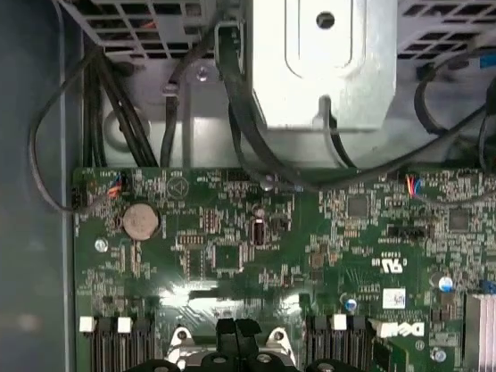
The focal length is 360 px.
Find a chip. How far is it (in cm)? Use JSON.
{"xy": [458, 221], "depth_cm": 20.0}
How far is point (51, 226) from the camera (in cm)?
18.2
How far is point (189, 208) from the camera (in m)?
0.202
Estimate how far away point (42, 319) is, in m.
0.173
